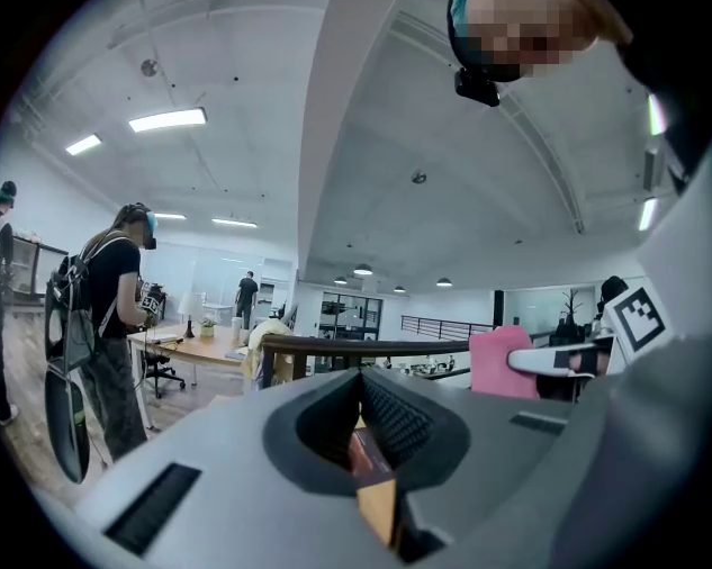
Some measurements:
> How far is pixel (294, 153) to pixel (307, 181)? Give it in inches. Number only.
78.7
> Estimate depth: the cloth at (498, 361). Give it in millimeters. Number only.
166
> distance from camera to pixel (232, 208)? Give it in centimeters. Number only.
407.8
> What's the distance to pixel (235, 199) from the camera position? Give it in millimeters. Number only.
3721
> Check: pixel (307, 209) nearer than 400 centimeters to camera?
Yep.
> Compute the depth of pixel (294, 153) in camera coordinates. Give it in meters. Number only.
2.481
